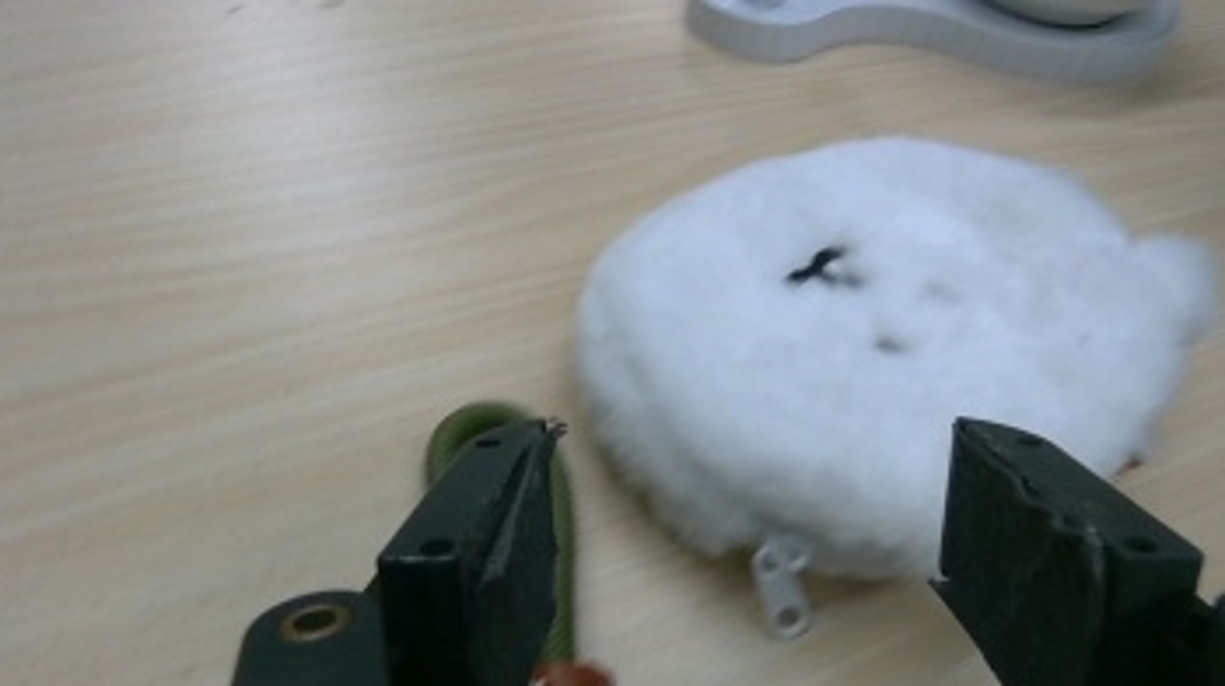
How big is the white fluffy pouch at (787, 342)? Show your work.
Actual span: about 13.3 cm
Opposite edges: (579, 308), (1162, 405)
Span in the image = sqrt((1162 - 579)^2 + (405 - 308)^2) = 591 px
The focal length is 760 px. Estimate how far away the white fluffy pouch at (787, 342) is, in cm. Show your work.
Depth = focal length * actual span / span in the image = 760 * 13.3 / 591 = 17.1 cm
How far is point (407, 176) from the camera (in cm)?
22.6
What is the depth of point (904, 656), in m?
0.16
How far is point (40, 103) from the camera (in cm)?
22.2
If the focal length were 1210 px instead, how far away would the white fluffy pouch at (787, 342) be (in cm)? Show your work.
Depth = focal length * actual span / span in the image = 1210 * 13.3 / 591 = 27.2 cm
